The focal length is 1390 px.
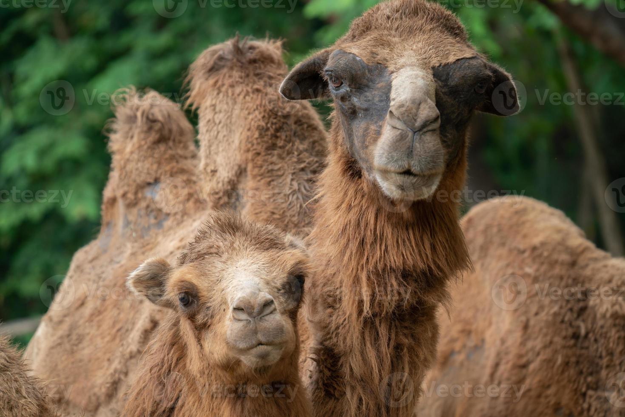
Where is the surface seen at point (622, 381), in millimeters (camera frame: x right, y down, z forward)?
(2053, 1143, 9211)

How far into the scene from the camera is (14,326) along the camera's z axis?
18984 millimetres

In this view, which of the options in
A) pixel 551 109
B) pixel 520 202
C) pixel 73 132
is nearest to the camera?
pixel 520 202

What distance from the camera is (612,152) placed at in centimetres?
2548

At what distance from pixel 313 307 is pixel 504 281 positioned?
3374mm

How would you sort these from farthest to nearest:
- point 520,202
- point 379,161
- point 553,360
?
point 520,202
point 553,360
point 379,161

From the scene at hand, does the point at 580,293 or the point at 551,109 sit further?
the point at 551,109

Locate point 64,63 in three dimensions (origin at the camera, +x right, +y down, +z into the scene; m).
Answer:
(-3.72, -2.18, 20.89)

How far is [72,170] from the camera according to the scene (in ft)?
69.2

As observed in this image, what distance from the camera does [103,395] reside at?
350 inches

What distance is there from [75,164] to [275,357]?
15702mm

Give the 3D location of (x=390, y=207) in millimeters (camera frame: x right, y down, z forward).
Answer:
(392, -7, 6973)

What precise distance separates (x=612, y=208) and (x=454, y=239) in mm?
15353

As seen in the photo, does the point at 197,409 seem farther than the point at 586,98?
No

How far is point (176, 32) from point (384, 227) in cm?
1446

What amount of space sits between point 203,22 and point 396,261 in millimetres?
14480

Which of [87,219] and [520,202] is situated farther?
[87,219]

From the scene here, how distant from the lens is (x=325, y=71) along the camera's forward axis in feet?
24.4

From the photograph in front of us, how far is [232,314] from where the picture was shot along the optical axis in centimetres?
594

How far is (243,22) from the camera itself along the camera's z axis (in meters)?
21.4

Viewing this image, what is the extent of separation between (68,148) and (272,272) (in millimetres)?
14180

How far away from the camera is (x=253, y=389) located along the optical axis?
6.38 m

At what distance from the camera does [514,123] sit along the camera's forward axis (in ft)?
82.0
